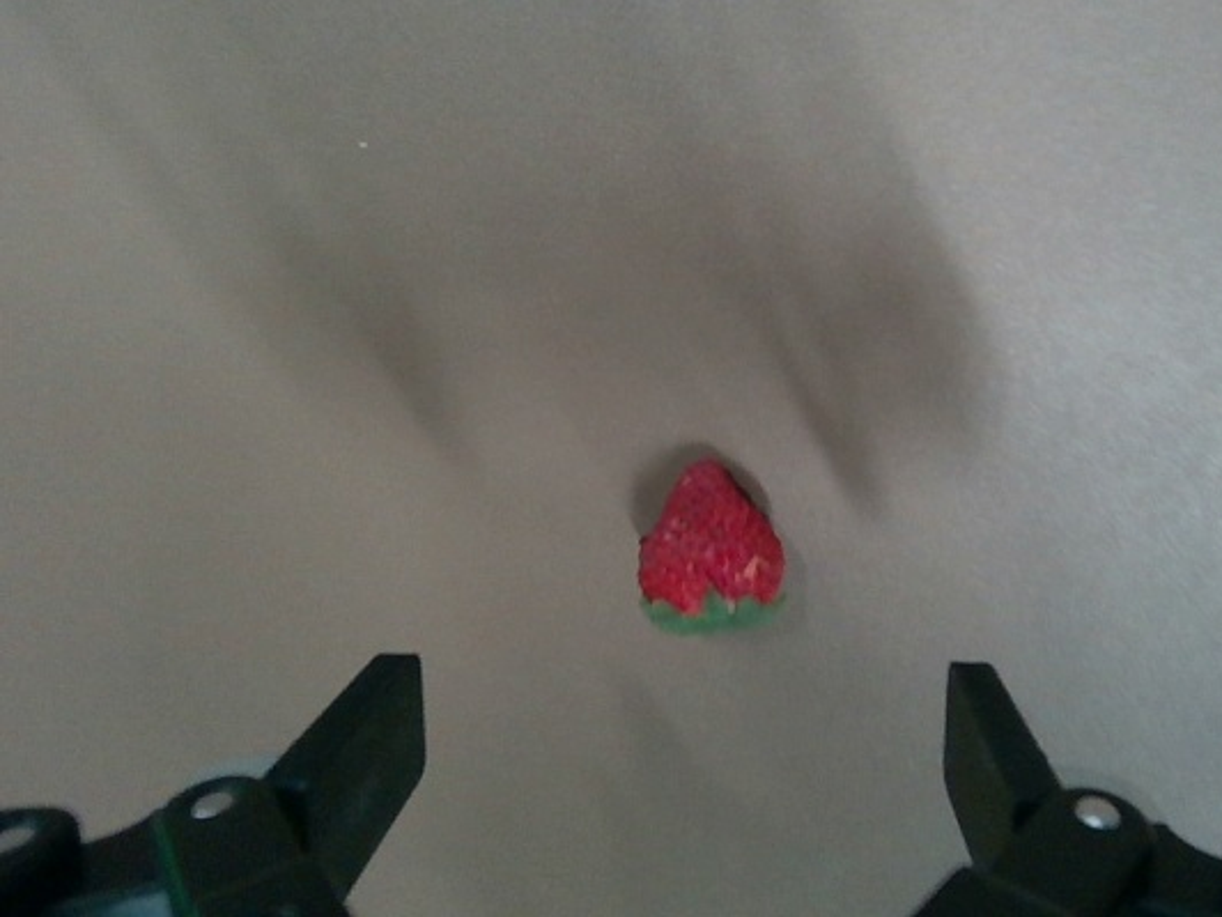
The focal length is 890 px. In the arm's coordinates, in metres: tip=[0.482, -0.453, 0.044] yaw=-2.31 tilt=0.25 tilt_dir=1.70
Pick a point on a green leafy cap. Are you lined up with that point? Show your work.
Green leafy cap: pixel (717, 614)
Spot straight below the gripper: (716, 627)
Gap right in the picture ≈ 0.001 m
Gap up in the picture ≈ 0.003 m
Picture right, in the arm's axes = (cos(yaw), sin(yaw)) = (cos(-2.31), sin(-2.31)) = (-0.674, -0.739)
Picture up, in the arm's axes = (-sin(yaw), cos(yaw)) = (0.739, -0.674)
Move = gap right · picture right + gap up · picture up = 0.001 · (-0.674, -0.739) + 0.003 · (0.739, -0.674) = (0.002, -0.003) m
New position = tip + move = (0.482, -0.453) + (0.002, -0.003) = (0.484, -0.456) m
Length of the move = √(0.002² + (-0.003)²) = 0.004 m
Lined up (within 0.02 m)? 0.004 < 0.02, so yes
